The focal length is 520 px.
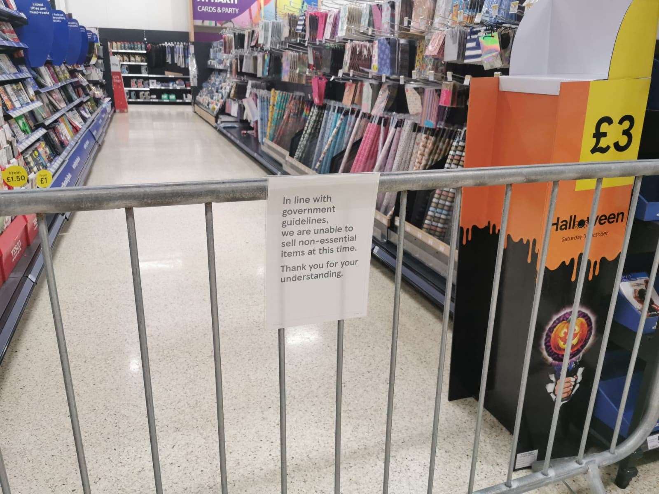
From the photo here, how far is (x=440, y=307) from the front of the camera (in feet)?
9.71

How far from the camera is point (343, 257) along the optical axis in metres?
1.19

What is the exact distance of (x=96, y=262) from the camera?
3617 millimetres

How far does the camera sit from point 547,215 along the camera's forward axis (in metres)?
1.56

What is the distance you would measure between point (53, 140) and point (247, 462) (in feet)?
16.7

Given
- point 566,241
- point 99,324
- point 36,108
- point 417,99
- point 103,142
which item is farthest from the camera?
point 103,142

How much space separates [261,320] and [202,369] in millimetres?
555

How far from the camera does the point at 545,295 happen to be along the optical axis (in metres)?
1.71

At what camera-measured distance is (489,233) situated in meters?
1.91

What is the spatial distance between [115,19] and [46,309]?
51.6 ft

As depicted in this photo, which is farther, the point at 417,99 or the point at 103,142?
the point at 103,142

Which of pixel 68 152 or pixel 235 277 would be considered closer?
pixel 235 277

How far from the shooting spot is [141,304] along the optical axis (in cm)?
110

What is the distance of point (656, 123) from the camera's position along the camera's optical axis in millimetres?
1646

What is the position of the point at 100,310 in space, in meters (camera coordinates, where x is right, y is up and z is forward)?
(-1.28, -0.36, 2.92)

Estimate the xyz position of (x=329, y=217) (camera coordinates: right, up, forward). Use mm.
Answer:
(0, 65, 1135)

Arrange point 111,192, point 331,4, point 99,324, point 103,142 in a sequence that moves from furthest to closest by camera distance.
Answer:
point 103,142
point 331,4
point 99,324
point 111,192

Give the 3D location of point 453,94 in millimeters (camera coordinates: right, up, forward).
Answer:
(707, 871, 2975)

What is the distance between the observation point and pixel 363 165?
4008 mm

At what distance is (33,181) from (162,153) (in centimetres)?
433

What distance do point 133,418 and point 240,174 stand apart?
4812 millimetres

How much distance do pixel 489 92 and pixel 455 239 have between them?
30.1 inches

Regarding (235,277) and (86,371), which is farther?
(235,277)
